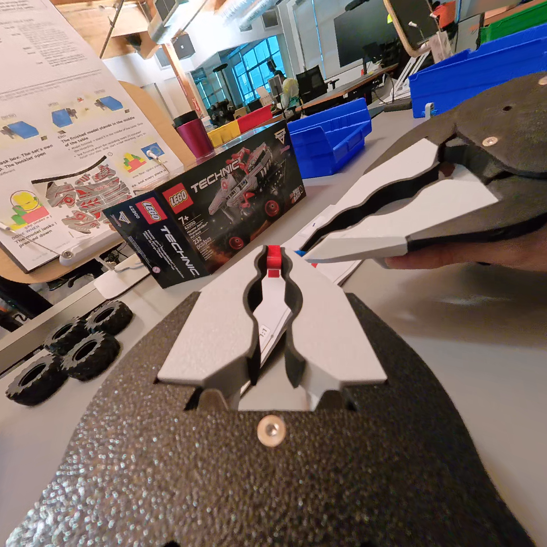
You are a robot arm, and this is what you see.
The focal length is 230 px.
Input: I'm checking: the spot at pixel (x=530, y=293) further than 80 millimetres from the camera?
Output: Yep.
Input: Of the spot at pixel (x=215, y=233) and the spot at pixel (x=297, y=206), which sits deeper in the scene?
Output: The spot at pixel (x=297, y=206).
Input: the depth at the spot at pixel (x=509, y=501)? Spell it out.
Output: One hundred three millimetres.
